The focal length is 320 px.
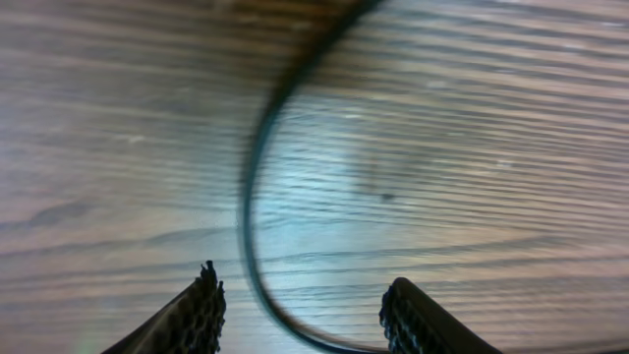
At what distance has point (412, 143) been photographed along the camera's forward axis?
0.102 metres

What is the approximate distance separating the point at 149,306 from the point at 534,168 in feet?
0.555

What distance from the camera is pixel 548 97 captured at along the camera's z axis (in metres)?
0.094

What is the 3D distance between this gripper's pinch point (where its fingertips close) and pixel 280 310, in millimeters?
63

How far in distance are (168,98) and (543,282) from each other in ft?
0.546

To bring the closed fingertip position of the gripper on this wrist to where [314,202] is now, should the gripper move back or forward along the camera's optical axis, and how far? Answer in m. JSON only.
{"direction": "forward", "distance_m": 0.020}

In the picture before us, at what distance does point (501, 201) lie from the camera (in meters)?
0.114

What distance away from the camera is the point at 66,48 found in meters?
0.086

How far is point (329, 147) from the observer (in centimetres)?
10.3

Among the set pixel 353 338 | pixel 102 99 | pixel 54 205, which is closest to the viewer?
pixel 102 99

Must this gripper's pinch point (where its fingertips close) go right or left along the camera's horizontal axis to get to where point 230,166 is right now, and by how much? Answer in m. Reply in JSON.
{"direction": "left", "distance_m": 0.027}

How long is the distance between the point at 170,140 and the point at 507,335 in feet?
0.601

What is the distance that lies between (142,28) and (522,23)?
0.327 feet

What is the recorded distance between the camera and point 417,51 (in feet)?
0.284

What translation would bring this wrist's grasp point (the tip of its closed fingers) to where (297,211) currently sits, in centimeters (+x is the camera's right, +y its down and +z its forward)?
(-0.5, -2.2, 2.2)

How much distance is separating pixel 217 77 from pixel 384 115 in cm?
5.0

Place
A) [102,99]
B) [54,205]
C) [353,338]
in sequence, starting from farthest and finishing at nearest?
[353,338], [54,205], [102,99]

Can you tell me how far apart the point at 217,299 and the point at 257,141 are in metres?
0.048

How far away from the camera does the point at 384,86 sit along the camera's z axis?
9.2 cm

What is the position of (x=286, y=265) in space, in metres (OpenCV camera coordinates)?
(-0.010, 0.037, 0.133)

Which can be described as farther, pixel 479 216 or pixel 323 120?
pixel 479 216

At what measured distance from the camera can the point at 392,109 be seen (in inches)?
3.77

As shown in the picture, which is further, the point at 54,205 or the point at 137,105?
the point at 54,205

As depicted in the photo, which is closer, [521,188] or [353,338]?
[521,188]

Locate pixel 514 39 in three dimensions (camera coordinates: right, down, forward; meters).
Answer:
(0.055, -0.037, 0.085)

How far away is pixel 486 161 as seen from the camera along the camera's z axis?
106mm

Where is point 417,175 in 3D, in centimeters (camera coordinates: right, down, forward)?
(3.6, 0.0, 10.8)
